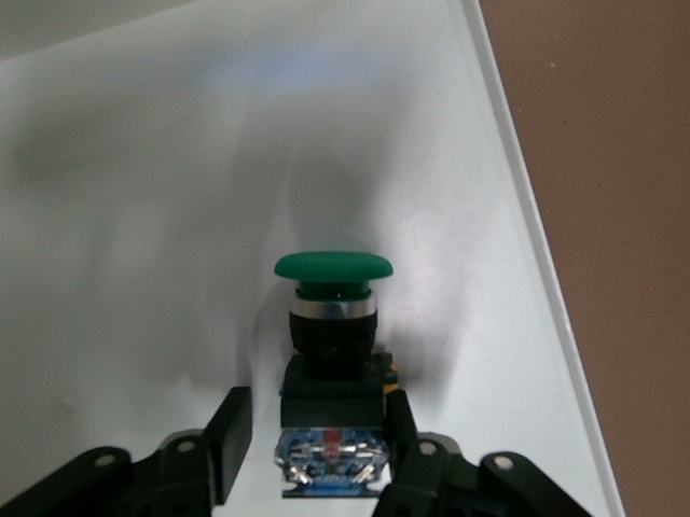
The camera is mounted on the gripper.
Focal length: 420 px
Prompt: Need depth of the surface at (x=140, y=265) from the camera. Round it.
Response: 17 cm

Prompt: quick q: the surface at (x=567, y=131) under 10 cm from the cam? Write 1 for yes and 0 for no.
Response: 0

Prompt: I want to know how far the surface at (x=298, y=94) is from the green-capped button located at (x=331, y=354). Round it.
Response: 10 cm

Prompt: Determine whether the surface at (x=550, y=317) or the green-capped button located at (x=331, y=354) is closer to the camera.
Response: the green-capped button located at (x=331, y=354)

